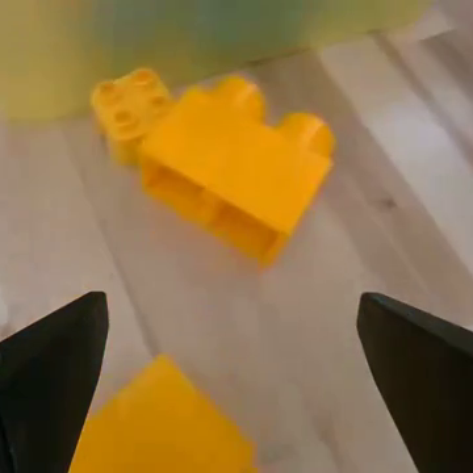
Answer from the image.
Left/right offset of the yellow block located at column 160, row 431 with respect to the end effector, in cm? 2.1 to the left
